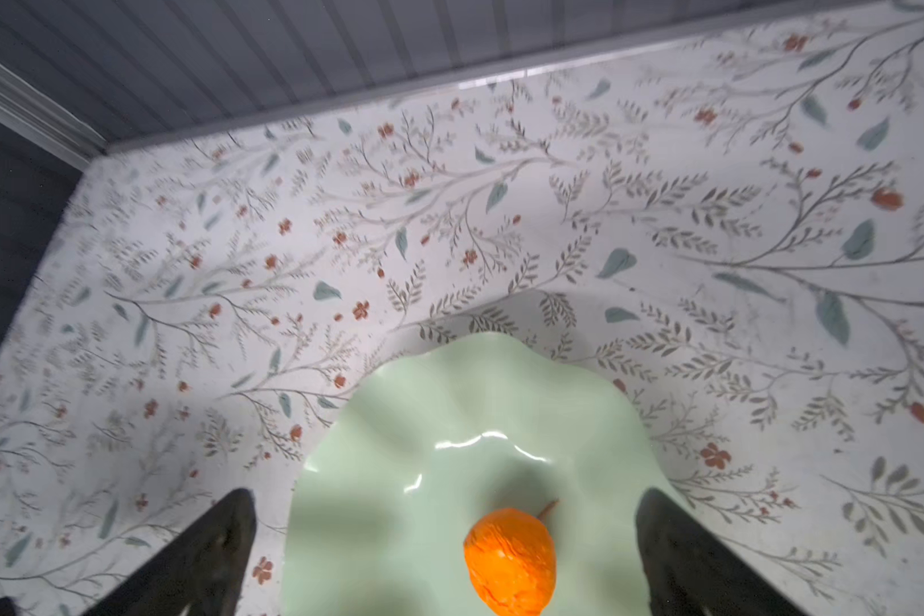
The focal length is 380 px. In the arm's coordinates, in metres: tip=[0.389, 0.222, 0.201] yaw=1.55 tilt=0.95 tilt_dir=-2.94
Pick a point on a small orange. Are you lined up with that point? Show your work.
Small orange: at (507, 544)
Spot straight below the gripper: (524, 497)
Error right in the image: about -0.006 m
Error up in the image: about -0.019 m
Image right, in the arm's axes = (cos(yaw), sin(yaw)) = (cos(1.55), sin(1.55)) = (0.021, 1.000)
Image up, in the arm's axes = (-sin(yaw), cos(yaw)) = (-1.000, 0.021)
Move = error right * image right + error up * image up = -0.006 * (0.021, 1.000) + (-0.019) * (-1.000, 0.021) = (0.019, -0.006) m
New position = tip + move = (0.389, 0.222) + (0.019, -0.006) = (0.408, 0.216) m
Distance to move = sqrt(0.019^2 + (-0.006)^2) = 0.01992 m
Lined up (within 0.02 m)? 0.01992 < 0.02, so yes
